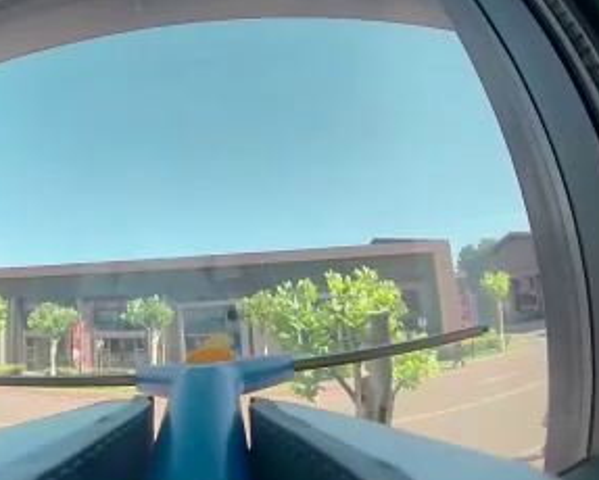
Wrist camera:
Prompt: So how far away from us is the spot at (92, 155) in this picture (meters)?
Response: About 0.364 meters.

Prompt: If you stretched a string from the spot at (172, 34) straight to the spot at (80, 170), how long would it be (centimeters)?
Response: Approximately 24.6 centimeters.

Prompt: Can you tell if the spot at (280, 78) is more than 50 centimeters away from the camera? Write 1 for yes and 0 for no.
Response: 0

